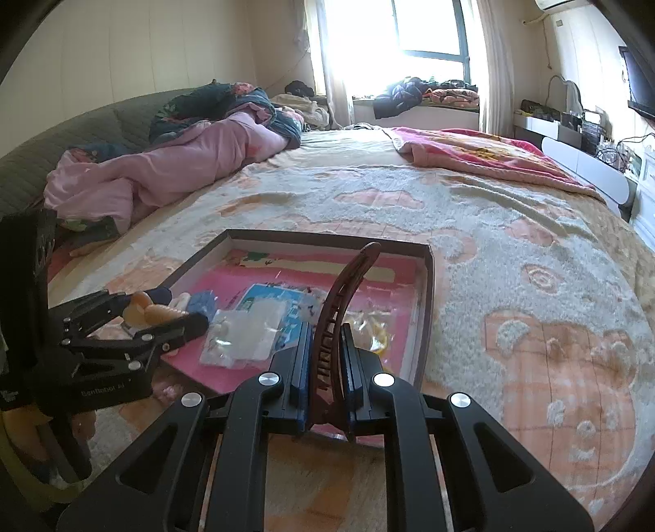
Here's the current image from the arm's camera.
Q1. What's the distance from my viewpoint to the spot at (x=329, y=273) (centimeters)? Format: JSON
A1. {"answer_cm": 31.2}

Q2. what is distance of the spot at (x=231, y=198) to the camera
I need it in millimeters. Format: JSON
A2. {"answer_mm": 614}

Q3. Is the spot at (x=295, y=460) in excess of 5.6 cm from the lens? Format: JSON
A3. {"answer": true}

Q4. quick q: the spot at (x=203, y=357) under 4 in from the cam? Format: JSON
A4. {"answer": false}

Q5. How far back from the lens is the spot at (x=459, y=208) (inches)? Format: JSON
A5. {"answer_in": 16.9}

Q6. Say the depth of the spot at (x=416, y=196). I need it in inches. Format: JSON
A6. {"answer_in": 19.0}

